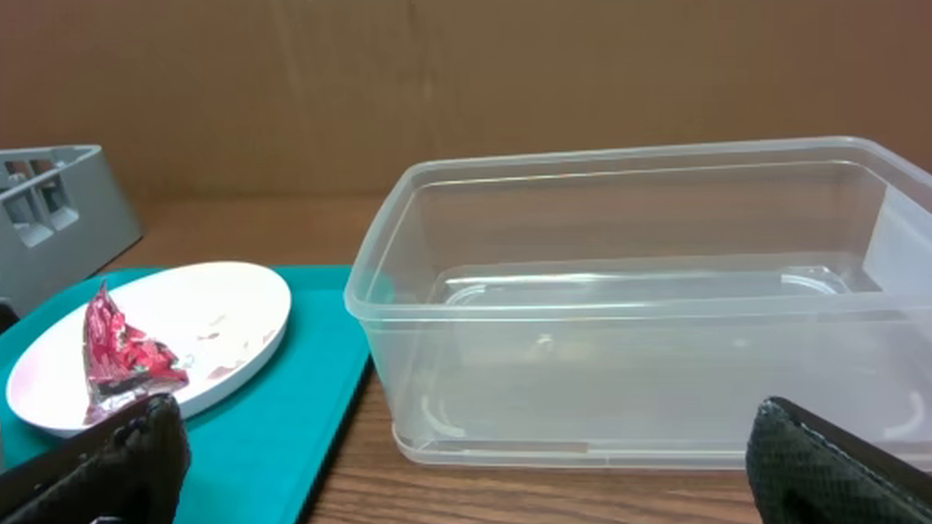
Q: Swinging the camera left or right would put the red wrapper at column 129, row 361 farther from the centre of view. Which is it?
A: right
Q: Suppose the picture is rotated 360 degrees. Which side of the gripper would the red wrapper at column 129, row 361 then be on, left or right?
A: left
